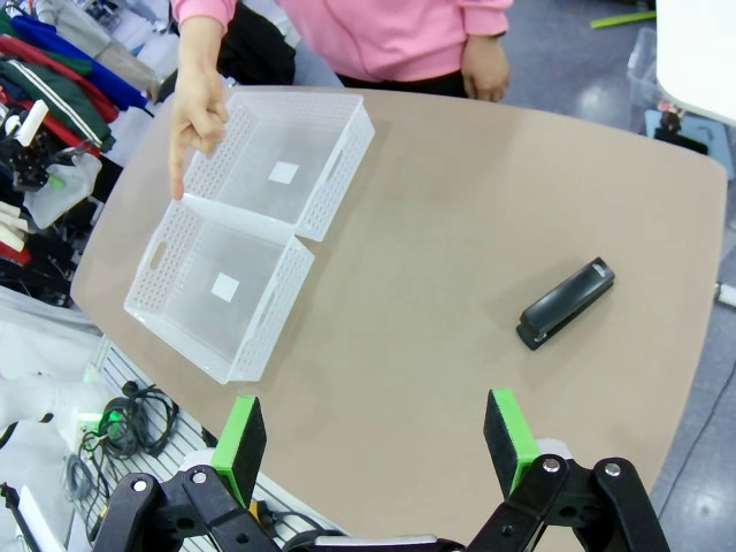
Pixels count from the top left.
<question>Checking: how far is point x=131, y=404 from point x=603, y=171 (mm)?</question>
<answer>It comes to 995 mm.</answer>
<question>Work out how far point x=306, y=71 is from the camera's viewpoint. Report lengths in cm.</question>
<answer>Maybe 218.1 cm.</answer>
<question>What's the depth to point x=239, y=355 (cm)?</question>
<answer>I'd estimate 49.5 cm.</answer>
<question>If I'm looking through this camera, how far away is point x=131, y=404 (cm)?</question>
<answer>Its depth is about 81.5 cm.</answer>
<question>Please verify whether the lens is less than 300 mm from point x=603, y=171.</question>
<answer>No.</answer>
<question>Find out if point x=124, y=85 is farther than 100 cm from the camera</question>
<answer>Yes.</answer>
